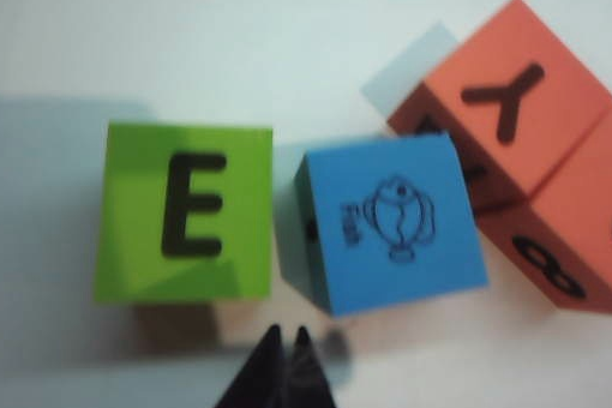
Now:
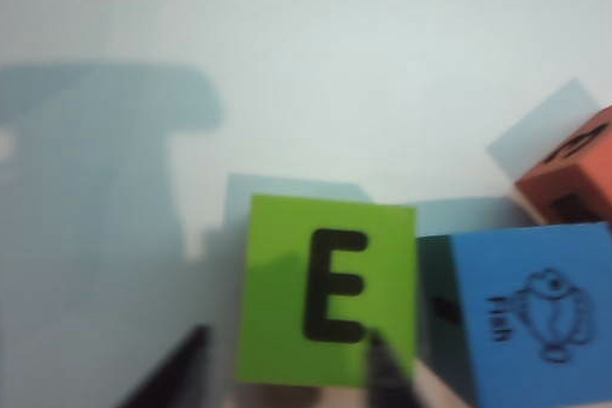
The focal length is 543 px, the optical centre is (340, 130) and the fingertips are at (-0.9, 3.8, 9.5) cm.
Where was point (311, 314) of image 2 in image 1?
[169, 234]
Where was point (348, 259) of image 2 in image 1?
[207, 181]
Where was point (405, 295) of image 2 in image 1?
[262, 211]
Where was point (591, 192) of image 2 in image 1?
[437, 108]
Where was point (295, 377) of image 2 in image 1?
[156, 296]
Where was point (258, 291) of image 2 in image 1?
[116, 215]
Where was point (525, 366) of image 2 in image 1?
[373, 268]
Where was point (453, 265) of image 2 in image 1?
[309, 180]
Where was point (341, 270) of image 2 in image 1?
[200, 191]
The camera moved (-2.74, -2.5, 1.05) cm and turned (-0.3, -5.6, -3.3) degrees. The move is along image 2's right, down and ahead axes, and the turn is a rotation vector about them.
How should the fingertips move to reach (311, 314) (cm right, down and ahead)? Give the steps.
Same point in image 1: (169, 234)
Lens distortion: small
Without the rotation = (169, 234) rotated by (0.3, 5.6, 3.3) degrees = (220, 220)
Disparity in y = 220 - 314 = -94 px
Pixels from centre = 220 - 130 = 90 px
Depth = (focal length * move down - pixels from centre * move ahead) / disparity = (543 * (-2.5) - 90 * 1.05) / (-94) = (-1357.5 - 94.5) / (-94) = -1452 / (-94) = 15.4 cm
Right of the camera = (x - centre x) * depth / focal length = (311 - 340) * 15.4 / 543 = -0.8 cm
Down from the camera = (y - centre y) * depth / focal length = (314 - 130) * 15.4 / 543 = 5.2 cm
From the fingertips = (right, down, depth) - fingertips = (-0.8, 5.2, 15.4) - (-0.9, 3.8, 9.5) = (0.1, 1.4, 5.9) cm
If I closed now, would that point be between the fingertips? no
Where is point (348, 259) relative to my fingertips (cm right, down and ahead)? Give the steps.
Same point in image 1: (207, 181)
Lens distortion: small
Without the rotation = (207, 181) rotated by (0.3, 5.6, 3.3) degrees = (260, 171)
Disparity in x = 260 - 348 = -88 px
Pixels from centre = 260 - 340 = -80 px
Depth = (focal length * move right - pixels from centre * move ahead) / disparity = (543 * (-2.74) - (-80) * 1.05) / (-88) = (-1487.82 - (-84)) / (-88) = -1403.82 / (-88) = 16.0 cm
Right of the camera = (x - centre x) * depth / focal length = (348 - 340) * 16.0 / 543 = 0.2 cm
Down from the camera = (y - centre y) * depth / focal length = (259 - 130) * 16.0 / 543 = 3.8 cm
From the fingertips = (right, down, depth) - fingertips = (0.2, 3.8, 16.0) - (-0.9, 3.8, 9.5) = (1.1, 0.0, 6.5) cm
If I closed now, would that point be between the fingertips? no
